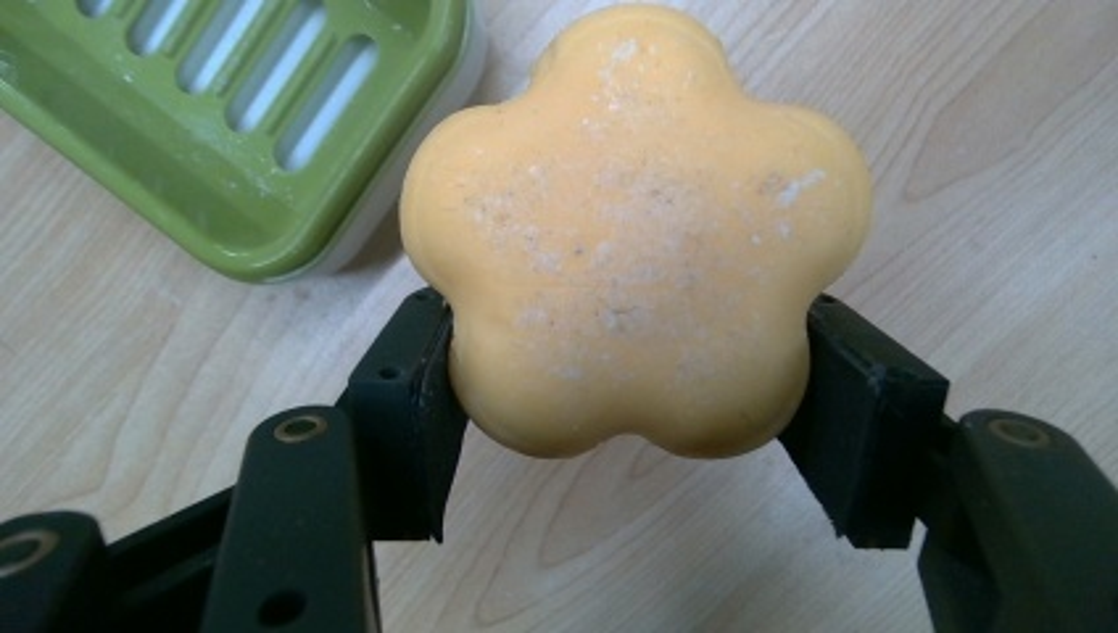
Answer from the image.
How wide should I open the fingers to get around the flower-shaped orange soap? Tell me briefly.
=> It's about 6.0 centimeters across.
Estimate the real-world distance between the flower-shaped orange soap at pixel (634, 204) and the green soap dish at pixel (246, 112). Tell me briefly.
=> Best guess: 13.6 centimeters.
